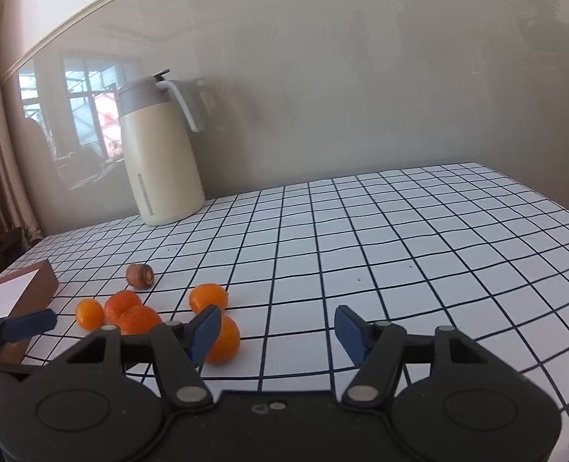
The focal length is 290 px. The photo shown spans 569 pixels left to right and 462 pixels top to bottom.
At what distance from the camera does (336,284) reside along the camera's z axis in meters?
0.256

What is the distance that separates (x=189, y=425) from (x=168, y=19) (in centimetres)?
67.7

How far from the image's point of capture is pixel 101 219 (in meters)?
0.648

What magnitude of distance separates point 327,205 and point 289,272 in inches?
6.89

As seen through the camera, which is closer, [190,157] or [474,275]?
[474,275]

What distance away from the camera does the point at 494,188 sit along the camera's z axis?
38.3 centimetres

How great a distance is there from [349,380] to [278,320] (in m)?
0.082

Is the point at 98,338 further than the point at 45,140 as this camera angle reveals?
No

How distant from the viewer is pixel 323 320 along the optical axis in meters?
0.216

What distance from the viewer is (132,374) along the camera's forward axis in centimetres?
17.2

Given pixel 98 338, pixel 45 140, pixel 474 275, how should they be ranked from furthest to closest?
pixel 45 140, pixel 474 275, pixel 98 338

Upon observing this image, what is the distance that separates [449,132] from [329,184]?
29.9cm

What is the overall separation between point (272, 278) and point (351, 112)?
0.401m

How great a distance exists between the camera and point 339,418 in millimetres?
48

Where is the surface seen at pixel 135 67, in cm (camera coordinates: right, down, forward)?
(-32.1, -36.1, 50.1)

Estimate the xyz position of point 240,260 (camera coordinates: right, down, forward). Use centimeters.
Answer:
(-5.1, 3.4, 33.0)

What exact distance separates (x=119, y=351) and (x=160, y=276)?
281 mm

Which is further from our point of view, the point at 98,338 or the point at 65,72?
the point at 65,72

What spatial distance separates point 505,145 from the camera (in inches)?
20.53

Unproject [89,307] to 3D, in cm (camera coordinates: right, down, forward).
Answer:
(-19.5, 7.5, 23.6)

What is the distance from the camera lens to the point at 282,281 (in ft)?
0.907

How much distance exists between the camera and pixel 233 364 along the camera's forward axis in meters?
0.189

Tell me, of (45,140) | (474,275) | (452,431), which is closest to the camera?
(452,431)
